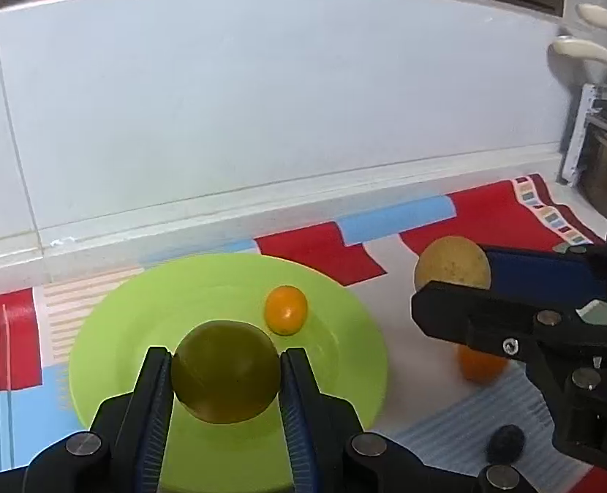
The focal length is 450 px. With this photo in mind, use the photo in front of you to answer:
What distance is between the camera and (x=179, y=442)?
243mm

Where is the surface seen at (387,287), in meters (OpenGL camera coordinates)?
(0.076, -0.036, -0.399)

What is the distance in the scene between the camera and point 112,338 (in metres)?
0.299

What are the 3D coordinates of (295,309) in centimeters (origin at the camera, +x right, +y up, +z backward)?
(-0.6, -4.6, -32.3)

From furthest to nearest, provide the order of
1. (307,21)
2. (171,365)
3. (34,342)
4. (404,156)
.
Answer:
(404,156) → (307,21) → (34,342) → (171,365)

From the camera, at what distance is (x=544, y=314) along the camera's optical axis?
107 mm

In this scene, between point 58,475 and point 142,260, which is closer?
point 58,475

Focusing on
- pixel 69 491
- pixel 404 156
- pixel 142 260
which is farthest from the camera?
pixel 404 156

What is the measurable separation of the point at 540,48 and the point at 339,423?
1.946ft

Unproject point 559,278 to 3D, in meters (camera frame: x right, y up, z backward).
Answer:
(0.089, -0.011, -0.137)

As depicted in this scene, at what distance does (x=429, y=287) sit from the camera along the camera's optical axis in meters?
0.133

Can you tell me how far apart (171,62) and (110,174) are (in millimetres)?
103

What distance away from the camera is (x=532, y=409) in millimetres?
291

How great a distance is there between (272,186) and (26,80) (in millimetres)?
236

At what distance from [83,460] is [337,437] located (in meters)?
0.049

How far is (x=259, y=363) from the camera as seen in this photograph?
11.0 cm

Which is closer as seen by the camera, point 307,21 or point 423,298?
point 423,298

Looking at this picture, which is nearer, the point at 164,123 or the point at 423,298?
the point at 423,298

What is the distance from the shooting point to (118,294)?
330 millimetres

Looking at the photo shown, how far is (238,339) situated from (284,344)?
22.1 centimetres

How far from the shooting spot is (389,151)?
464 mm

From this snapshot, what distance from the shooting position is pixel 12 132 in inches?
10.91

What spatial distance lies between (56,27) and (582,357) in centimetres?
33.9
